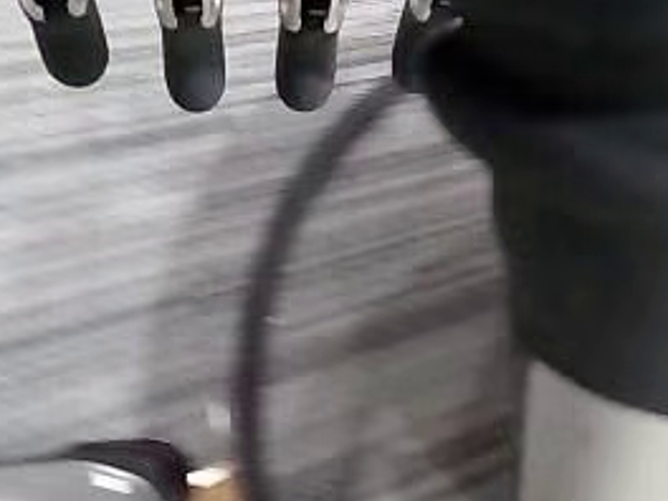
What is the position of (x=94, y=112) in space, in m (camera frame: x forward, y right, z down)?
(0.566, -0.180, -0.103)

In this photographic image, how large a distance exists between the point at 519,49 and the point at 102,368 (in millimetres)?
559

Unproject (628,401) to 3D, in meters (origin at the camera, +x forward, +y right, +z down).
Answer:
(0.078, 0.029, 0.015)

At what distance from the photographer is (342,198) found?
674mm

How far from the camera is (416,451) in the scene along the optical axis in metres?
0.718

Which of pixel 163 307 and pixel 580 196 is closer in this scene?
pixel 580 196

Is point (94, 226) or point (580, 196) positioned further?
point (94, 226)

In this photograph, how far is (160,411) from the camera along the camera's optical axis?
1.962 ft

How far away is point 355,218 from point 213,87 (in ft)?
1.627

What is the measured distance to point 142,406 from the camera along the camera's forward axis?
1.940 ft

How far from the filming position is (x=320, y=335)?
0.667 metres

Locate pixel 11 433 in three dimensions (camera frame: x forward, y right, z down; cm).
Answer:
(54.7, -24.0, 13.7)

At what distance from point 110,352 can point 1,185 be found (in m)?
0.149

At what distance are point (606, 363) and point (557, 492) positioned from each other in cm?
2.3

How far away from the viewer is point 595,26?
57mm

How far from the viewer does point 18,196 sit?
1.772 ft

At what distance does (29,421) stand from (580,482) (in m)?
0.540

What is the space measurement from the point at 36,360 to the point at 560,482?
53.1 cm

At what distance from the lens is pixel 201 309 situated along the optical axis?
61.4 centimetres

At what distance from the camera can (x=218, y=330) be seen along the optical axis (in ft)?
2.037
